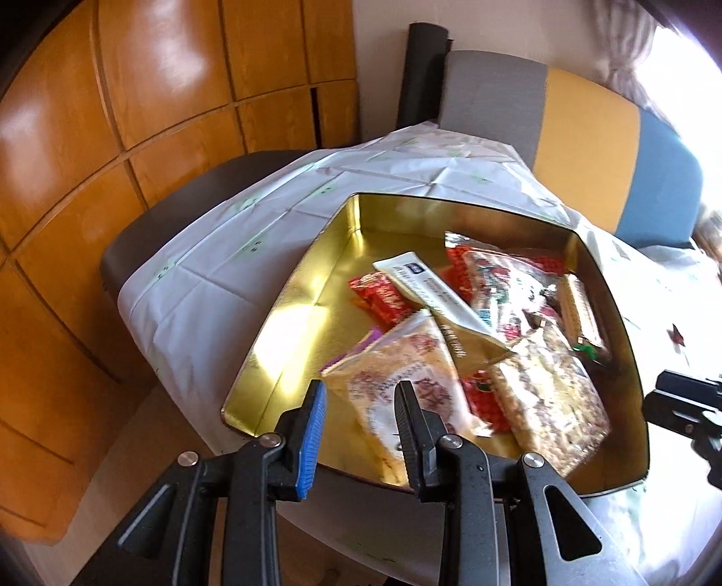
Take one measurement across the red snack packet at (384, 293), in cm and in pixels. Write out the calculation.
Physical size ≈ 3.0 cm
Edge pixels: (367, 308), (394, 285)
Size in pixels = √((394 − 367)² + (308 − 285)²) = 35 px
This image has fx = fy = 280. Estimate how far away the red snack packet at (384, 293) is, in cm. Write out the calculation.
Distance = focal length × physical size / size in pixels = 280 × 3.0 / 35 = 24.0 cm
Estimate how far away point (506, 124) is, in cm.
67.6
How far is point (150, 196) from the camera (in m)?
0.53
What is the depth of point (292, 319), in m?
0.21
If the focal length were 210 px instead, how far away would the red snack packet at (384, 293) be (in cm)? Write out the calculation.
Distance = focal length × physical size / size in pixels = 210 × 3.0 / 35 = 18.0 cm
